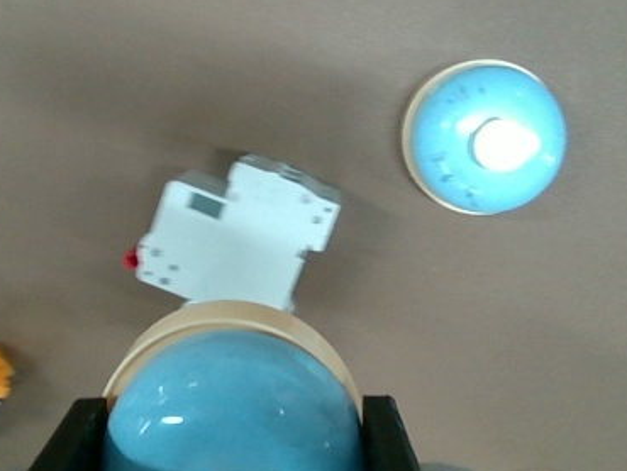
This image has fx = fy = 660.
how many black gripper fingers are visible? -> two
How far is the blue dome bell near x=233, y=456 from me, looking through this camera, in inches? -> 5 inches.
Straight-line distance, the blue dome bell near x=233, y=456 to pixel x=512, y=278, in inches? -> 8 inches.
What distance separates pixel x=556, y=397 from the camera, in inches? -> 12 inches.
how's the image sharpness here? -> a bit soft and grainy
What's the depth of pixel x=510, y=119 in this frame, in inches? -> 9 inches.
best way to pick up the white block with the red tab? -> Grip it by the flat sides of the white body and keep off the red tab.
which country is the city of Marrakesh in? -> Morocco
